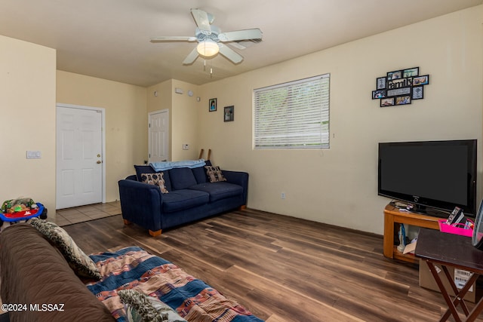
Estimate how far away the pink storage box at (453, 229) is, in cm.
194.9
